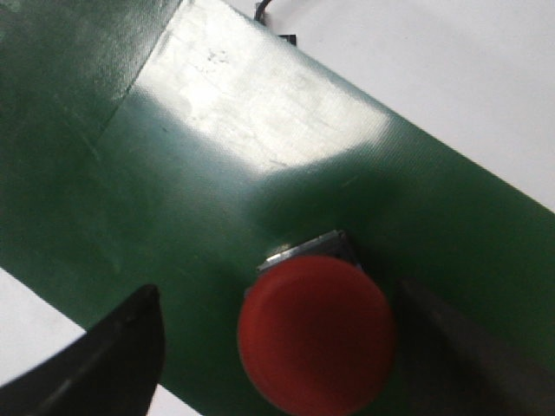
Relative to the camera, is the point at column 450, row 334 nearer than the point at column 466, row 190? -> Yes.
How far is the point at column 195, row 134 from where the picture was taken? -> ~18.0 cm.
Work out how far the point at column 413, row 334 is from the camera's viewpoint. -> ~9.7 cm.
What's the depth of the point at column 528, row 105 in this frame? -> ~23.5 cm.
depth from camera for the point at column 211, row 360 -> ~18.0 cm.
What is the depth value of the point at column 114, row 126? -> ~18.4 cm.
